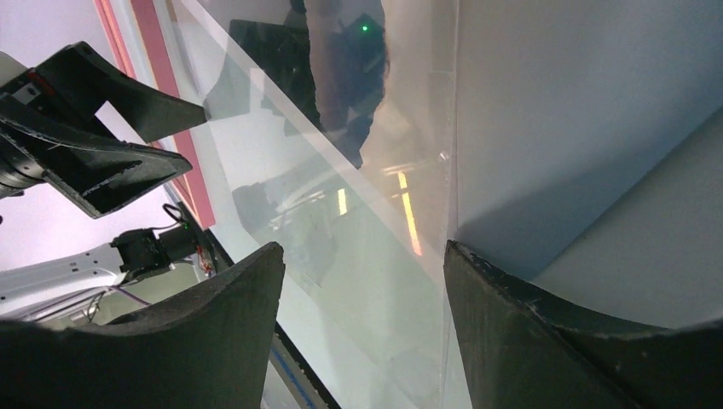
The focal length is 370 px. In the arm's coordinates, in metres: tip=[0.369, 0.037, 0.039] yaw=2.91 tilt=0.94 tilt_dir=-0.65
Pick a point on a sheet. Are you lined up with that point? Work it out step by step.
Sheet: pixel (384, 280)
Where the gripper would land, going straight down: (412, 223)
Error right in the image ≈ -0.022 m
Error up in the image ≈ -0.051 m
Image right, in the arm's axes = (cos(yaw), sin(yaw)) = (cos(2.91), sin(2.91)) = (-0.973, 0.230)
Image up, in the arm's axes = (-sin(yaw), cos(yaw)) = (-0.230, -0.973)
Move = error right × image right + error up × image up = -0.022 × (-0.973, 0.230) + (-0.051) × (-0.230, -0.973) = (0.033, 0.045) m
New position = tip + move = (0.369, 0.037) + (0.033, 0.045) = (0.402, 0.082) m
Distance to move = √(0.033² + 0.045²) = 0.056 m
Lined up (within 0.02 m)? 0.056 ≥ 0.02, so no
